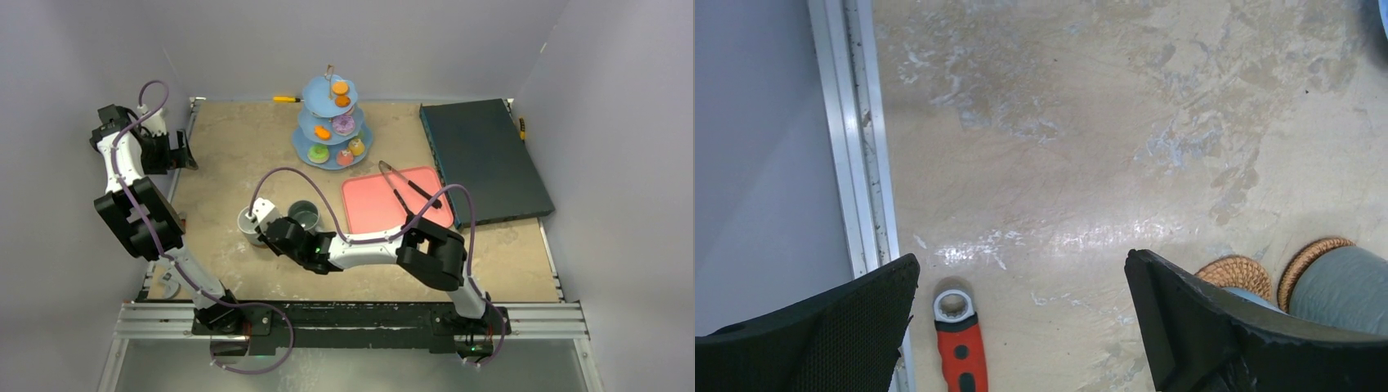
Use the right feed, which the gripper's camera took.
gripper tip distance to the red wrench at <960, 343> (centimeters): 17.2
